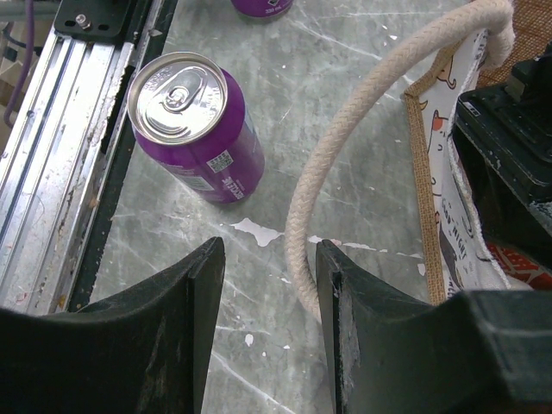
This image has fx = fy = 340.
(1) camera to the point at x=199, y=316 distance pls
Solution: 10.5 centimeters
(2) Tell me how far it is between the point at x=479, y=13 and the point at x=156, y=63.
Solution: 15.3 centimeters
(3) Which has the lower depth value, the point at x=203, y=401 or the point at x=420, y=75?
Solution: The point at x=203, y=401
(4) The point at x=156, y=63 or the point at x=510, y=212, which one's closer?
Solution: The point at x=510, y=212
(5) Determine the distance from the point at x=510, y=212 to the point at x=260, y=230.
Solution: 17.9 centimeters
(6) Please tell me the depth of the point at x=260, y=230 as seen from the camera.
Solution: 27.3 centimeters
(7) What's the spatial distance between the point at x=203, y=401 and the point at x=199, y=316?
Solution: 18.3 centimeters
